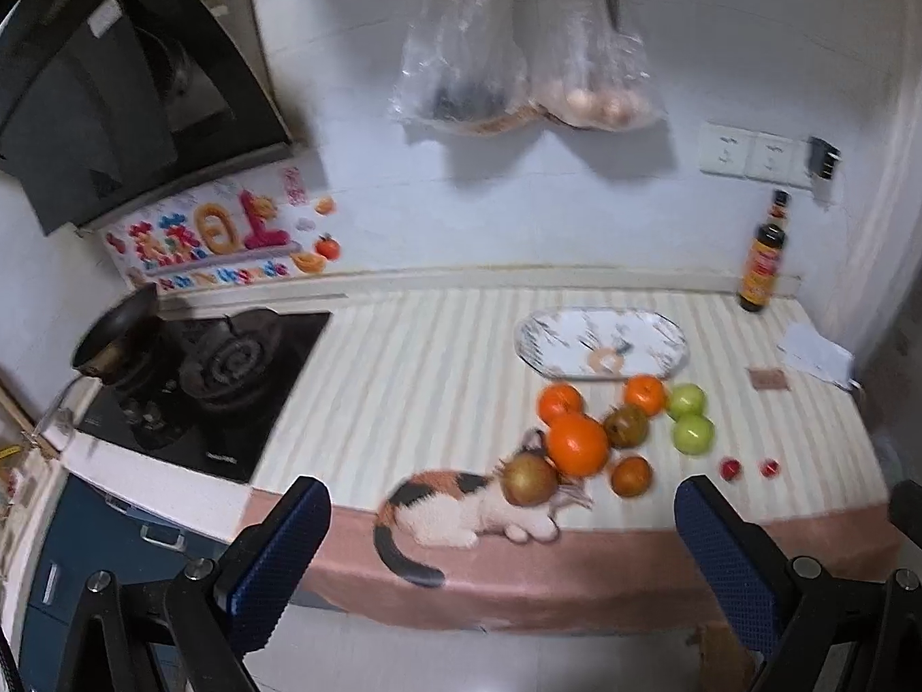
Actual length of the deer-print plate, please.
29.2 centimeters
How far apart, point to point, are the deer-print plate at pixel [564, 344] and the brown fruit at pixel [632, 476]?
28.7 centimeters
how far the sauce bottle at pixel [761, 270] from the small pan at pixel [141, 310]
135.2 centimeters
